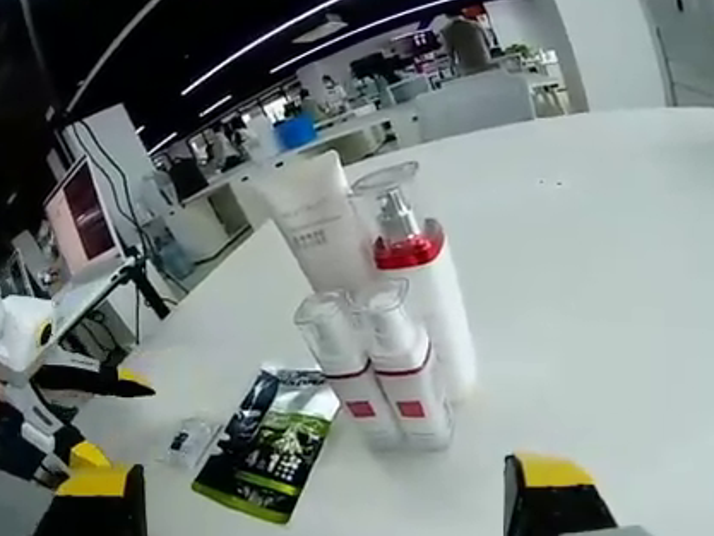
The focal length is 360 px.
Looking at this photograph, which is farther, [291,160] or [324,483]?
[291,160]

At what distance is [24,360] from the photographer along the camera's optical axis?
192mm

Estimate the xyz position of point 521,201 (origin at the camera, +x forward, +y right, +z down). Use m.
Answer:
(0.487, 0.242, -0.102)

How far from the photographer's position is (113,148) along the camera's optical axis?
3302 millimetres

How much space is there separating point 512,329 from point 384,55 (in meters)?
5.109

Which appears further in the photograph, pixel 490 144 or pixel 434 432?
pixel 490 144

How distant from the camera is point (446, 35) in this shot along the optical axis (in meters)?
3.296

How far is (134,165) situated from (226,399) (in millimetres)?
4103

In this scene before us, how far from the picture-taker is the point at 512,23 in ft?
12.601

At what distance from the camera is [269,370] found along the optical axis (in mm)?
357

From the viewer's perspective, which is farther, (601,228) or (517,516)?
(601,228)

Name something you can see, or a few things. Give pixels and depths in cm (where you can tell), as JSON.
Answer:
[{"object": "tube", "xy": [310, 220], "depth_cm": 21.6}, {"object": "pump bottle", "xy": [415, 288]}]

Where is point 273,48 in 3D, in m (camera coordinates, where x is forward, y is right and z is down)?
(4.402, -1.108, -3.190)

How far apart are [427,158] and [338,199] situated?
76.9 centimetres

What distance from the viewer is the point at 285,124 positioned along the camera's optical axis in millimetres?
2820

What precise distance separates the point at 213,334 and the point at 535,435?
437 millimetres

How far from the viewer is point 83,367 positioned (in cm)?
26.8

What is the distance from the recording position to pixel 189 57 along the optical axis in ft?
11.676
